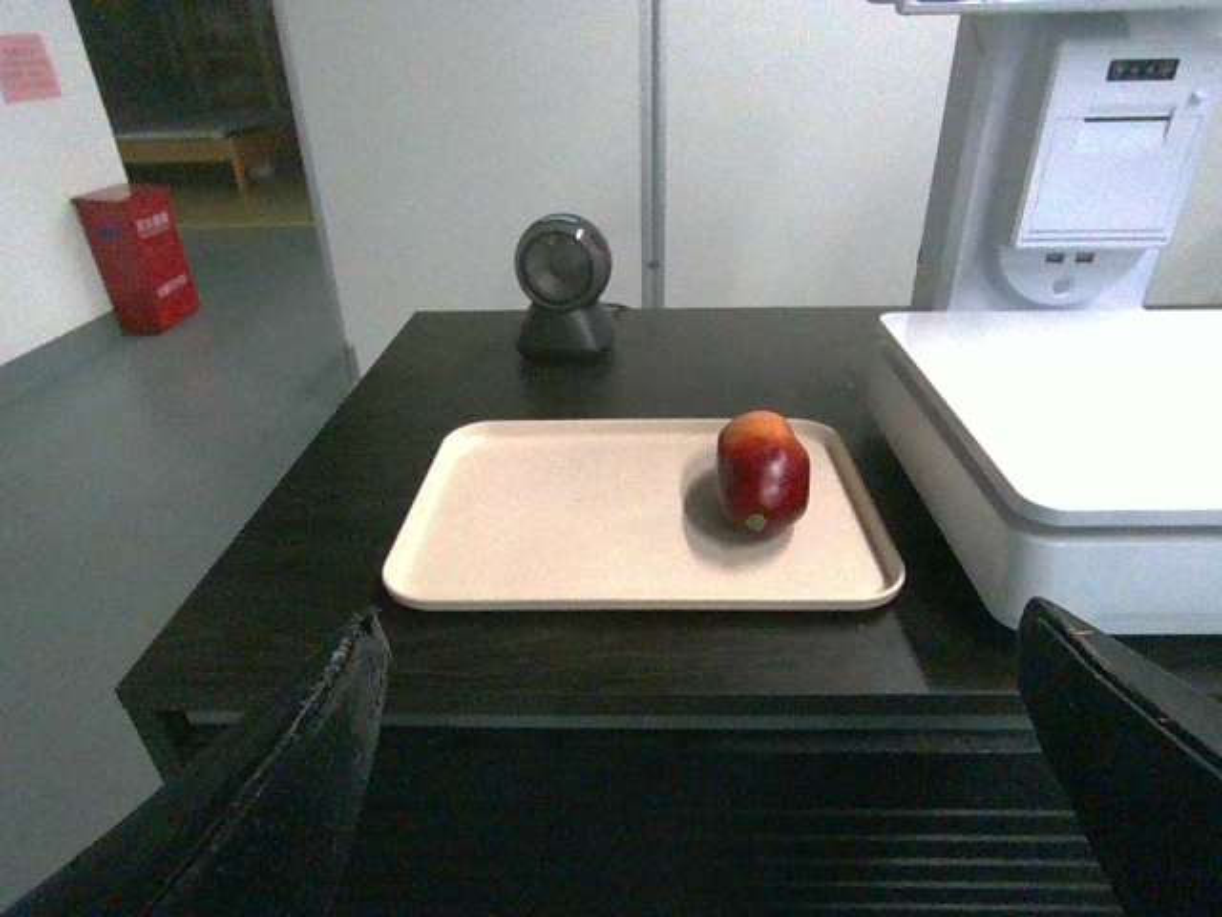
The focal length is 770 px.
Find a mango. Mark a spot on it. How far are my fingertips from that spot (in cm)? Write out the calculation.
Where the fingertips would meet: at (697, 649), depth ~ 10.0 cm
Mango: at (764, 470), depth ~ 46.1 cm
Ahead = object depth - fingertip depth = 46.1 - 10.0 = 36.1 cm
Right of the fingertips ~ 7.1 cm
Down from the fingertips ~ -2.5 cm
Distance = sqrt(ahead**2 + right**2 + down**2) = sqrt(36.1**2 + 7.1**2 + (-2.5)**2) = 36.9 cm
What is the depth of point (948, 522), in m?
0.442
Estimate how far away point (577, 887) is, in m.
0.435
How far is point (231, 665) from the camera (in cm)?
39.8
